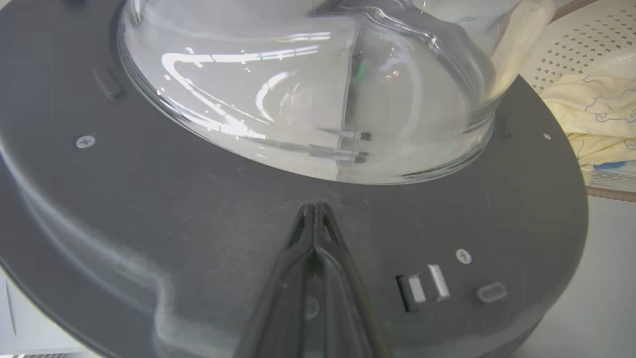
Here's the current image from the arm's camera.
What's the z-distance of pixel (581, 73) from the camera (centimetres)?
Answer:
34.0 cm
